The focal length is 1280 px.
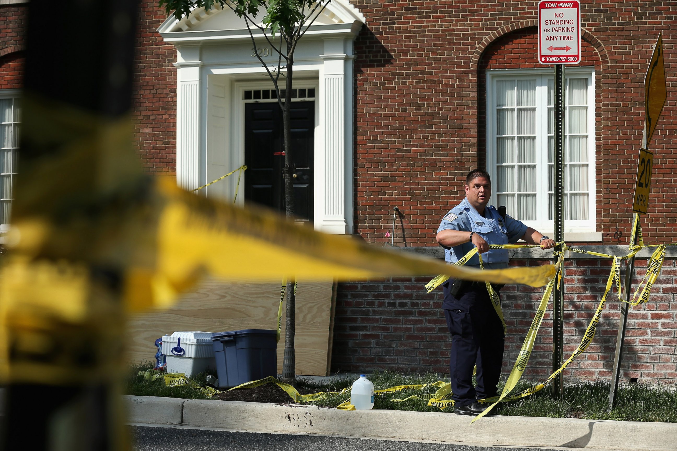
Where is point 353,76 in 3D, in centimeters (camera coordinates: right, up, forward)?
(26, 266, 2277)

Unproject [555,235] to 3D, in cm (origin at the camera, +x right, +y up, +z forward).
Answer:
(220, -10, 1292)

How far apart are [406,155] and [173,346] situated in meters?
8.66

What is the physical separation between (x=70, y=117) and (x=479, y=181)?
435 inches

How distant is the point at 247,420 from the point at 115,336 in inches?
408

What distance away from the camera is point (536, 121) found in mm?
22703

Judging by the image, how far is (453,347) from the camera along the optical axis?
38.4 ft

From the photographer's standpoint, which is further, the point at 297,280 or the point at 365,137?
the point at 365,137

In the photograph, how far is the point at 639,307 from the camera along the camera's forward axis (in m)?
15.3

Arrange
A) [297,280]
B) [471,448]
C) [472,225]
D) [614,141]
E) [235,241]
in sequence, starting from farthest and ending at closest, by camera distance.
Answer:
1. [614,141]
2. [297,280]
3. [472,225]
4. [471,448]
5. [235,241]

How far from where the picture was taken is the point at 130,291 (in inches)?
51.7

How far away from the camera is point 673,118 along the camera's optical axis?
2130 centimetres

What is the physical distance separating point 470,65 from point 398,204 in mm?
2719

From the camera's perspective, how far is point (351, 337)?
1700 cm

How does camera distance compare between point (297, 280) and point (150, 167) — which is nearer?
point (297, 280)

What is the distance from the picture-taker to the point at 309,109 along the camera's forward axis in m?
24.2

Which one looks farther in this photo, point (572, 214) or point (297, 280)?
point (572, 214)

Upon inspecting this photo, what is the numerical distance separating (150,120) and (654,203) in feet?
30.5

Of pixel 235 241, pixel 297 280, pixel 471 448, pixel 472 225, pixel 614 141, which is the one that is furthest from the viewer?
pixel 614 141

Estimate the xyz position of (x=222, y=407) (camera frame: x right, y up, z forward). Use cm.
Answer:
(-105, -164, 1155)

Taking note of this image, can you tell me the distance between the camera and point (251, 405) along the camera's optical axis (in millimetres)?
11547

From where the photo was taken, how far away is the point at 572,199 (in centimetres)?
2245

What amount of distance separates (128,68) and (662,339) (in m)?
14.5
